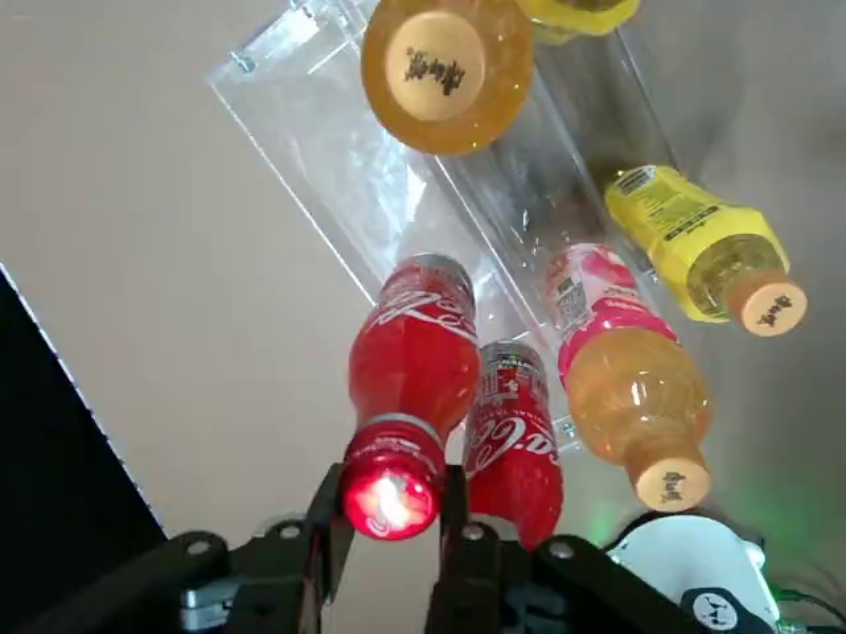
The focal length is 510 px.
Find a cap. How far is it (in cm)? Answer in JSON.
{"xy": [768, 303], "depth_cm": 24.3}
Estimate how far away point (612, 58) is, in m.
0.394
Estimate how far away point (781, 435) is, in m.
0.537
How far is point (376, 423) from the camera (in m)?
0.149
